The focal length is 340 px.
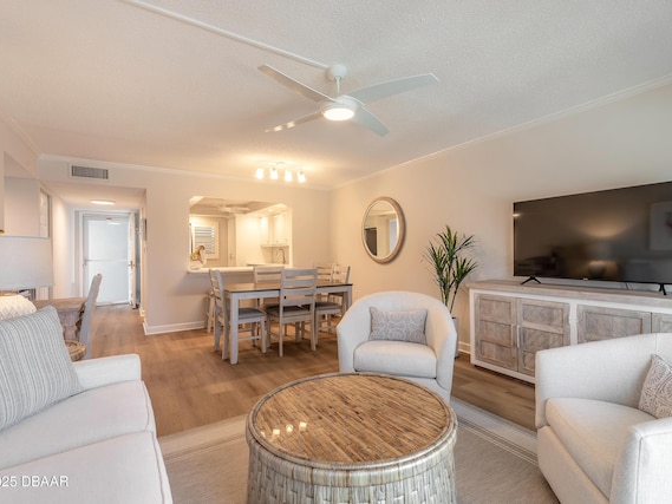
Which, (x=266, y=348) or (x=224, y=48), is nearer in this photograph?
(x=224, y=48)

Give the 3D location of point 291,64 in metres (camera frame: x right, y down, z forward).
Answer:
(-0.29, -1.25, 2.29)

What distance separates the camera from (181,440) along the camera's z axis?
2.22 meters

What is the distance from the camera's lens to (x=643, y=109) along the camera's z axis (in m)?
2.55

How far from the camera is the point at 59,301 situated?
3089 millimetres

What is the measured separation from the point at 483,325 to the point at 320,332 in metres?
2.58

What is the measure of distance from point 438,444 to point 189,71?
8.72 feet

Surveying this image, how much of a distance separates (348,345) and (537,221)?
211 centimetres

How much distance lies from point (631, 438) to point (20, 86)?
406 cm

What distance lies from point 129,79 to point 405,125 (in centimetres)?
234

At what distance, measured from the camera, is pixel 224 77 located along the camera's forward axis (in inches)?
97.1

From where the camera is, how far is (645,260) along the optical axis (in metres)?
2.43

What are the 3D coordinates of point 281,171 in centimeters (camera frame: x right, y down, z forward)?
(-82, -123, 528)

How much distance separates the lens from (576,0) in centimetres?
167

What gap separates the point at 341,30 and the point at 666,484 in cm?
237

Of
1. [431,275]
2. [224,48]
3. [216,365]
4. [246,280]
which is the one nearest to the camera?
[224,48]

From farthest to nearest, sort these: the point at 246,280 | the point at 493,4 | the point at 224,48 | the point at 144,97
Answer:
1. the point at 246,280
2. the point at 144,97
3. the point at 224,48
4. the point at 493,4

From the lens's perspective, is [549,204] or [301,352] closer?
[549,204]

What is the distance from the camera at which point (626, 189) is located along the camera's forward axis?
2508 mm

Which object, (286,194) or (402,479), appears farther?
(286,194)

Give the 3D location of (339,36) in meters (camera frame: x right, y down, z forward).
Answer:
(0.02, -1.25, 1.97)

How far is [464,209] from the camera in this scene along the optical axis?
13.1ft

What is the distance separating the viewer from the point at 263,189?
598cm
